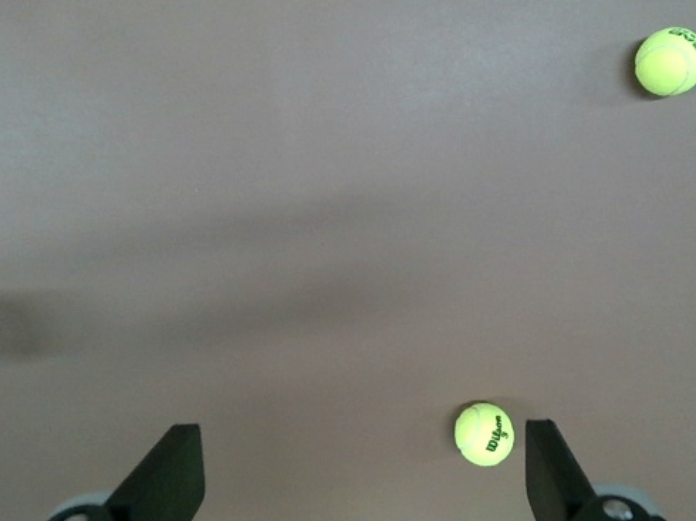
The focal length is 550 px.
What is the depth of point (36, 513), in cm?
70.0
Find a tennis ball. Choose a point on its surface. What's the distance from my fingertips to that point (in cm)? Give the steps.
Where the fingertips would meet: pixel (365, 429), depth ≈ 16.4 cm
Tennis ball: pixel (671, 60), depth ≈ 53.5 cm
Ahead = object depth − fingertip depth = 53.5 − 16.4 = 37.1 cm
Right of the fingertips ≈ 27.6 cm
Down from the fingertips ≈ -22.6 cm
Distance = √(ahead² + right² + down²) = √(37.1² + 27.6² + (-22.6)²) = 51.5 cm
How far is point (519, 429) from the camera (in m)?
0.68
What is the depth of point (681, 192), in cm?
61.6
